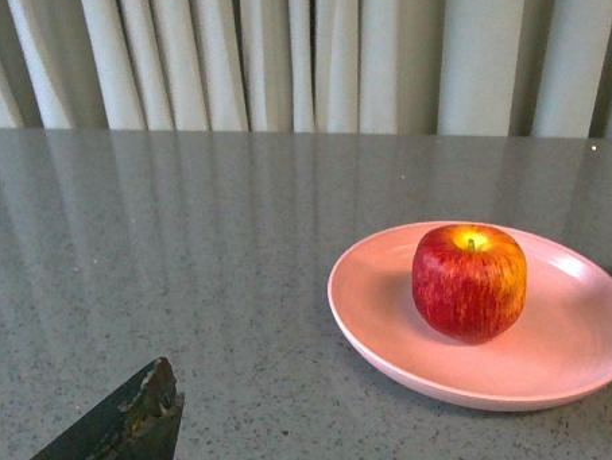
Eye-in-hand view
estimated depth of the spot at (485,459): 25.6 centimetres
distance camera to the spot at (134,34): 68.8 centimetres
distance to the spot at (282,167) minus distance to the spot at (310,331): 27.5 centimetres
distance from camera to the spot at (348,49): 67.8 centimetres
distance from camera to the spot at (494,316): 30.2 centimetres
